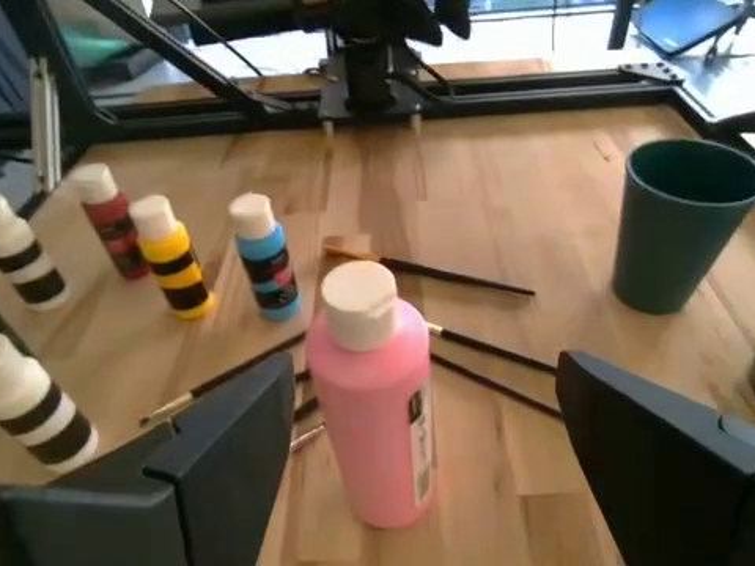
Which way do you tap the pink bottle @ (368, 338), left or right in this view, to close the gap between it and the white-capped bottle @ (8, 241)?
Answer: Left
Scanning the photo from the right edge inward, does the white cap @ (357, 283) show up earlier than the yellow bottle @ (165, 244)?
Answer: Yes
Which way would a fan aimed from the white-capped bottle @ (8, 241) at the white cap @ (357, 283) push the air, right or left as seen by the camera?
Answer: Right
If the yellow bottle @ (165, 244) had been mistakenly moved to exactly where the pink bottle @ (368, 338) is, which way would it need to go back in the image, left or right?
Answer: Left
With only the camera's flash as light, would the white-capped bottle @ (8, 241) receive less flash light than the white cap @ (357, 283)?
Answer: Yes
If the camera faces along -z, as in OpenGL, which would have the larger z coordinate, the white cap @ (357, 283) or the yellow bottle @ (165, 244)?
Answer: The white cap
